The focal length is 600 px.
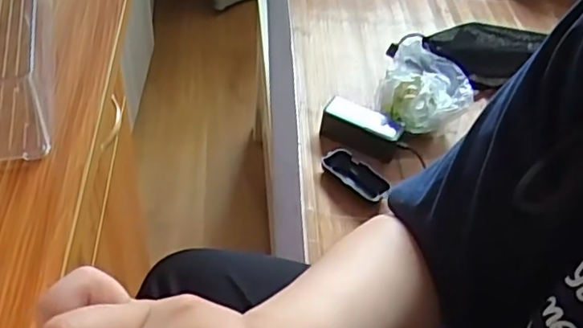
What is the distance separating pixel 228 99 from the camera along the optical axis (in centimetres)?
159.0

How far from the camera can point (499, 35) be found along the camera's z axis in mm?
1096

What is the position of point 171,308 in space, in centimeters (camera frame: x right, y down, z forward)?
(-4.2, 5.0, 21.0)

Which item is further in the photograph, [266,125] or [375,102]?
[266,125]

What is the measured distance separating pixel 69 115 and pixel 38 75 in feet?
0.268

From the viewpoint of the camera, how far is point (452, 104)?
935 millimetres

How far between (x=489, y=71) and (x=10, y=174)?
866 millimetres

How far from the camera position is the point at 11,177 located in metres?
0.429

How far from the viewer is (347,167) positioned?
913 millimetres

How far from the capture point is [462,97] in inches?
36.88

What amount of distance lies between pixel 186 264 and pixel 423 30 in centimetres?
78.0

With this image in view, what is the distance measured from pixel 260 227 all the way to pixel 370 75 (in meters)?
0.533

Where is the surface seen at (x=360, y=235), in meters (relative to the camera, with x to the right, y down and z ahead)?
(0.049, 0.051, 0.426)

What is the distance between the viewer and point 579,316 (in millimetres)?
295

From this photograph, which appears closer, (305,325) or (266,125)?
(305,325)

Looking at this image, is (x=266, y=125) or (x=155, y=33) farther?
(x=155, y=33)

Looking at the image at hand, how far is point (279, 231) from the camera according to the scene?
899 millimetres

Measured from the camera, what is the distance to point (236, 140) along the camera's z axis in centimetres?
146.9

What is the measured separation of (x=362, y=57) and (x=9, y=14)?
2.236 feet

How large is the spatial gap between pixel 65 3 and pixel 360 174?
1.591 feet

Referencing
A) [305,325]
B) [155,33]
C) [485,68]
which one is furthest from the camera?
[155,33]

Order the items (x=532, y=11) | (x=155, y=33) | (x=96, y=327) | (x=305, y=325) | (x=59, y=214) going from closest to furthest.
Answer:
(x=96, y=327)
(x=305, y=325)
(x=59, y=214)
(x=532, y=11)
(x=155, y=33)

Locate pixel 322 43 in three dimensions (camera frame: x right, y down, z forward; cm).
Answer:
(5.7, -22.3, 111.4)
